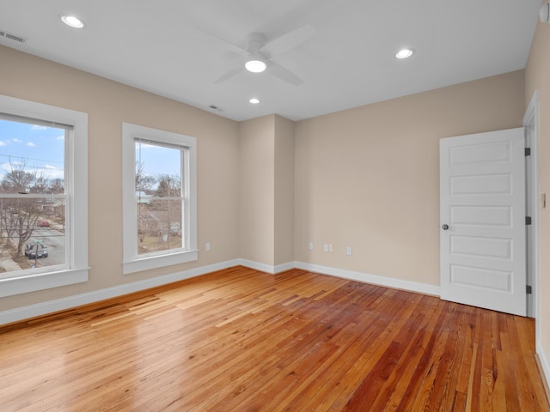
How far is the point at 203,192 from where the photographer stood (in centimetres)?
470

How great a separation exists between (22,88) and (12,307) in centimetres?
229

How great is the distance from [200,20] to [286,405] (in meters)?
3.02

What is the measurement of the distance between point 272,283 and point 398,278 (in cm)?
188

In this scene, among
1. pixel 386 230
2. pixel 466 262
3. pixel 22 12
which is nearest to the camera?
pixel 22 12

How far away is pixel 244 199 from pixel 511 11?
13.9 feet

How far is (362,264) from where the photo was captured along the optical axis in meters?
4.36

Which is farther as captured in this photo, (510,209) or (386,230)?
(386,230)

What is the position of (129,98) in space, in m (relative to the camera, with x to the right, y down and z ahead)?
(-1.99, -1.47, 3.69)

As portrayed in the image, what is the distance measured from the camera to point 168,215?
14.0ft

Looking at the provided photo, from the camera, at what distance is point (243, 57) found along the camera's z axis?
287 centimetres

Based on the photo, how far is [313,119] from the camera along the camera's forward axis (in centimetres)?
495

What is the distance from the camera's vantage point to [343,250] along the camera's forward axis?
4.57 metres

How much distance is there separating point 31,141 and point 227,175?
9.13ft

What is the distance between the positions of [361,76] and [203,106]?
250 centimetres

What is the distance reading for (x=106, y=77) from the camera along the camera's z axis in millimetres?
3426

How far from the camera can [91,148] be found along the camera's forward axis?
335cm

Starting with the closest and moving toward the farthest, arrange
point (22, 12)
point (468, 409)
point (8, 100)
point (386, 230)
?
point (468, 409), point (22, 12), point (8, 100), point (386, 230)

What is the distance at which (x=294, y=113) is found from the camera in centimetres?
477

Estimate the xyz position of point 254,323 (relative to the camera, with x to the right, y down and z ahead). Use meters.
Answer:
(-0.21, 1.24, 2.87)

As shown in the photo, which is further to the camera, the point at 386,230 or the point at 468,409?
the point at 386,230

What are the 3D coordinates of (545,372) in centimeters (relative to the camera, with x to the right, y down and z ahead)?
(199, 122, 199)

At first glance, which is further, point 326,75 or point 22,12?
point 326,75
